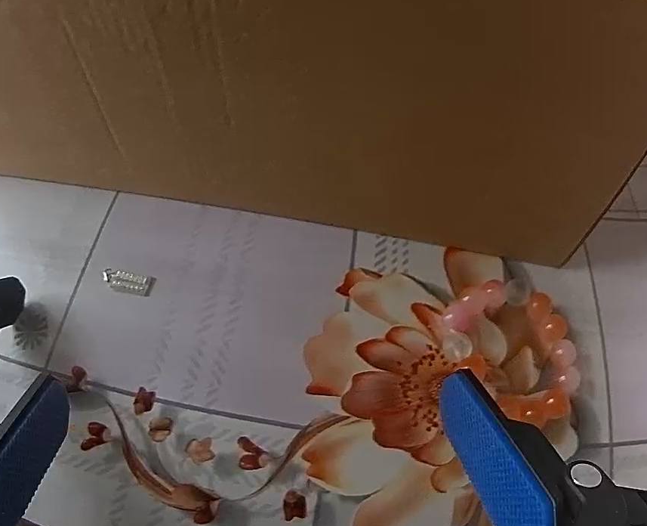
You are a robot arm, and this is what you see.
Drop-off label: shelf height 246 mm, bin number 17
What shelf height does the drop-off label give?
246 mm
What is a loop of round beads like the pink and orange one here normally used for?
It is normally worn around the wrist as jewellery.
between the point at column 235, row 452 and the point at column 544, row 275 which is further from camera
The point at column 544, row 275.
hey which is further back, the point at column 559, row 391 or the spot at pixel column 282, row 73
The point at column 559, row 391.
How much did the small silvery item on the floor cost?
I can't tell its price from the photo.
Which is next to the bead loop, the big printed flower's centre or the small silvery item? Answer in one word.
Flower
